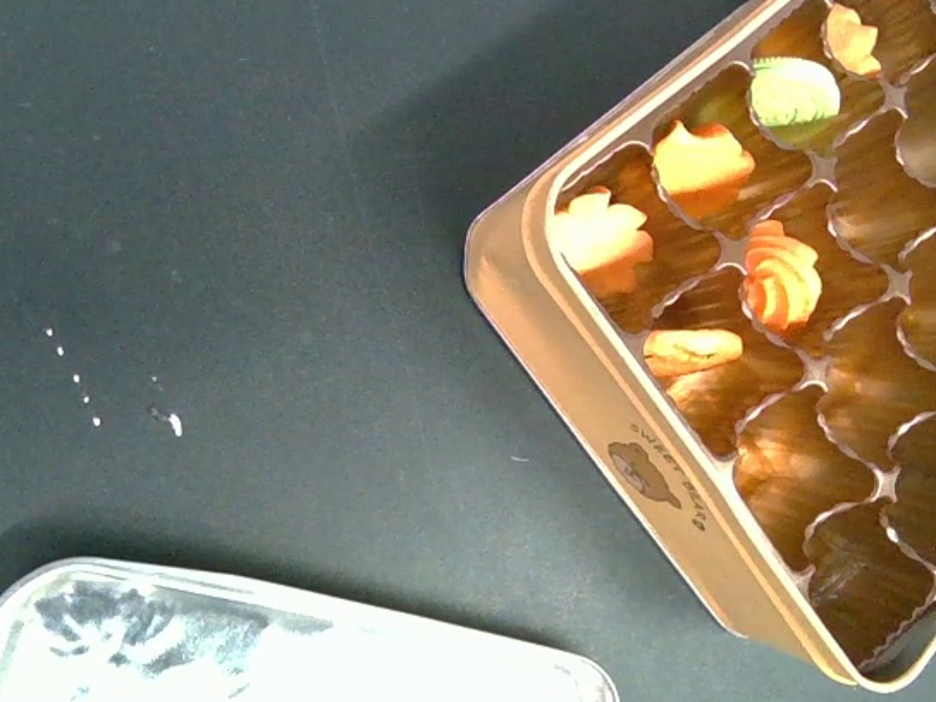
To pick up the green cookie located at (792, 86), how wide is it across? Approximately 19 mm
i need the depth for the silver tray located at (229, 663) Approximately 203 mm
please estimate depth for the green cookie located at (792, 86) Approximately 228 mm
